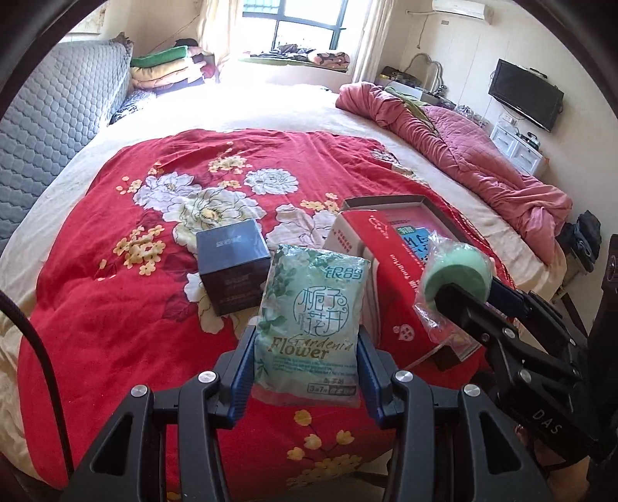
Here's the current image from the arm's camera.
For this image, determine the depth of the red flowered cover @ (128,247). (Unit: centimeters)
27.2 centimeters from the camera.
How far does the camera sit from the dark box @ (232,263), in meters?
0.220 meters.
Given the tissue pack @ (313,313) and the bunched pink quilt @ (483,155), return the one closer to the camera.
The nearer one is the tissue pack.
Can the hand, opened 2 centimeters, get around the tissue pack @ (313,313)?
no
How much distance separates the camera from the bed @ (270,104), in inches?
It's 34.3 inches away.
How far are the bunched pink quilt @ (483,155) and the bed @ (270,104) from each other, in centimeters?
approx 91.9 centimeters
